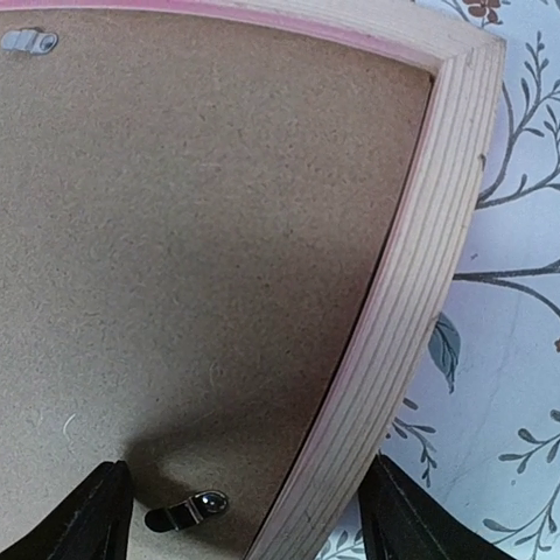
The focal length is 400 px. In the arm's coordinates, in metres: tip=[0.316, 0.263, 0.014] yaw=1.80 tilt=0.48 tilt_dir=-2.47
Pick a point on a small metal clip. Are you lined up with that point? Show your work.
Small metal clip: pixel (209, 504)
Going straight down, the gripper lands at: (247, 473)
Offset right in the image ~ -0.011 m
Offset up in the image ~ -0.012 m
Image right, in the arm's axes = (cos(yaw), sin(yaw)) = (cos(1.80), sin(1.80)) = (-0.227, 0.974)
Image up, in the arm's axes = (-sin(yaw), cos(yaw)) = (-0.974, -0.227)
Move = offset right * image right + offset up * image up = -0.011 * (-0.227, 0.974) + (-0.012) * (-0.974, -0.227) = (0.014, -0.008) m
Target = tip + move = (0.316, 0.263) + (0.014, -0.008) = (0.330, 0.255) m
Distance to move = sqrt(0.014**2 + (-0.008)**2) = 0.016 m
Lined up (within 0.02 m)? 0.016 < 0.02, so yes
